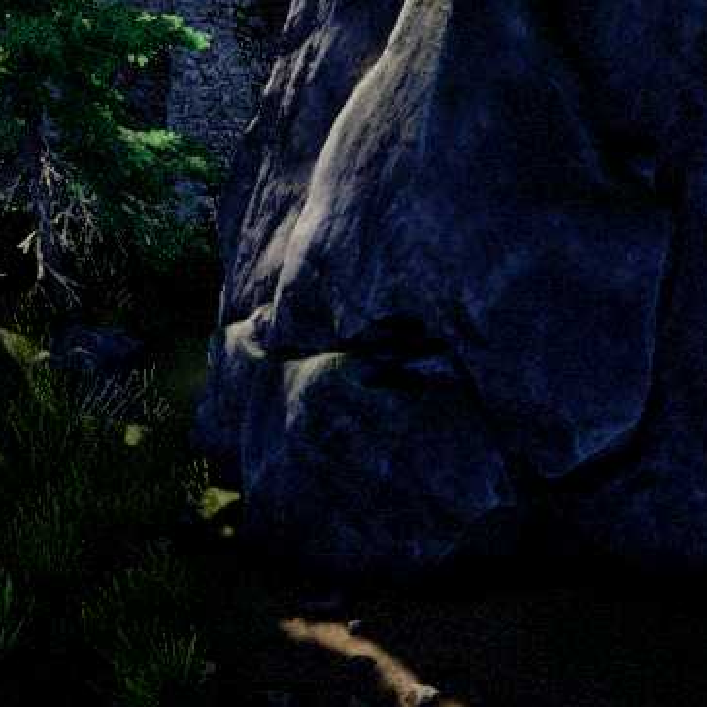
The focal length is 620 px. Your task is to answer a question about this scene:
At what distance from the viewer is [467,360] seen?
6001 millimetres

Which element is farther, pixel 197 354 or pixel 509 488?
pixel 197 354

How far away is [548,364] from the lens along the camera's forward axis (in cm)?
585

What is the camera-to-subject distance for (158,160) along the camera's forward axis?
10.1 meters

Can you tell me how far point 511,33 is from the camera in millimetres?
6437

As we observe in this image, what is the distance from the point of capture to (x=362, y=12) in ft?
28.0

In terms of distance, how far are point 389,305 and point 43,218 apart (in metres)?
7.77

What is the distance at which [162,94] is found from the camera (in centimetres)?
2677

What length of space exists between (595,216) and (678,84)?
1.69 meters

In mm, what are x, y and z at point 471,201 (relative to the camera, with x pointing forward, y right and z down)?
(6169, 1180, -1450)

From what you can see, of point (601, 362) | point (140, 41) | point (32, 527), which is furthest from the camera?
point (140, 41)

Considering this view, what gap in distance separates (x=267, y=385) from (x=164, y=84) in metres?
22.4

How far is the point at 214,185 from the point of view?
25238 millimetres

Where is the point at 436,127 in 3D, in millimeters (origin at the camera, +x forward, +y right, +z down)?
(6317, 852, -2158)

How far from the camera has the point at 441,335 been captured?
6096 millimetres

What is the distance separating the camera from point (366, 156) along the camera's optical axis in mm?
6872

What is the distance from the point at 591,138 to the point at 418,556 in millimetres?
4570

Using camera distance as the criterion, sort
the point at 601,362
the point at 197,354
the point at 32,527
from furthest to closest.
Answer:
the point at 197,354 → the point at 32,527 → the point at 601,362

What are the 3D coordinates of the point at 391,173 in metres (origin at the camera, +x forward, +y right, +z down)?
(6.49, 0.43, -1.75)

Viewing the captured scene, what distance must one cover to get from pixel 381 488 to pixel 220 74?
21.6m

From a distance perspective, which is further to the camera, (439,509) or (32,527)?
(32,527)

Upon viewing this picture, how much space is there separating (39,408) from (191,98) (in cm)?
1839

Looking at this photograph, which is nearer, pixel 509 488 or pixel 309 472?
pixel 509 488
